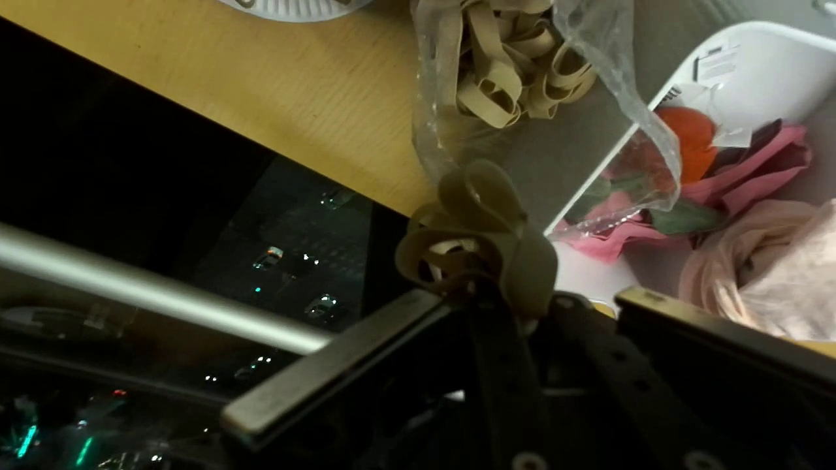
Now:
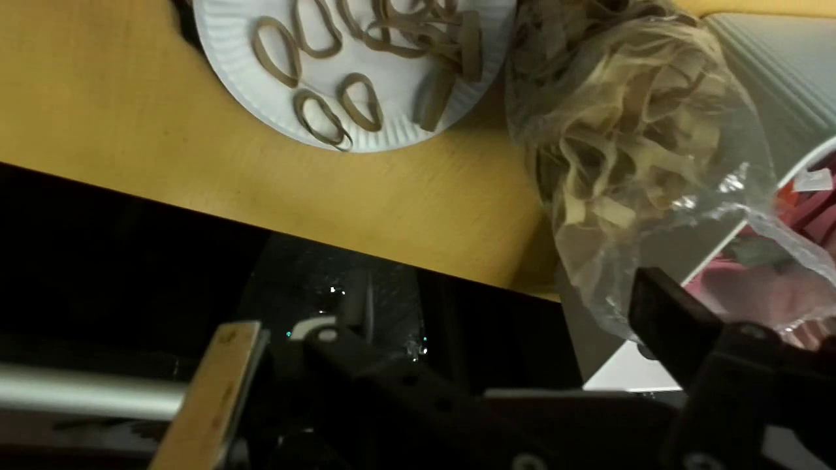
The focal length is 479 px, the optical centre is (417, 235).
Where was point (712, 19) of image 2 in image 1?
out of view
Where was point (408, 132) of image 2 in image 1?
[321, 4]
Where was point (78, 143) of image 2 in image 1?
out of view
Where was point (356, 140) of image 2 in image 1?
[265, 3]
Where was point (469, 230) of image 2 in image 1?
[390, 146]
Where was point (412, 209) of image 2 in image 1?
[329, 108]
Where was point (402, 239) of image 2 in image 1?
[319, 143]
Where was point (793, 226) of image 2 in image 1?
[716, 195]
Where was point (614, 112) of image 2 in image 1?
out of view
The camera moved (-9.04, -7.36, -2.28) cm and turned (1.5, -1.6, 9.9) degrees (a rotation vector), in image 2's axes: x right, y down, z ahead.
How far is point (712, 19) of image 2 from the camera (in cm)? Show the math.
Same point in image 1: out of view, so can't triangulate
Depth by eye: about 37.7 cm
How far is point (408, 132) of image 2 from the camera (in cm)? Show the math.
Same point in image 1: (321, 4)
Lens distortion: small
Without the rotation = (321, 4) rotated by (-1.5, 1.6, -9.9) degrees = (299, 39)
Parallax in x = 299 - 408 = -109 px
Pixels from centre = 299 - 417 = -118 px
Depth = (focal length * move right - pixels from centre * move ahead) / parallax = (479 * (-9.04) - (-118) * (-2.28)) / (-109) = (-4330.16 - 269.04) / (-109) = -4599.2 / (-109) = 42.2 cm
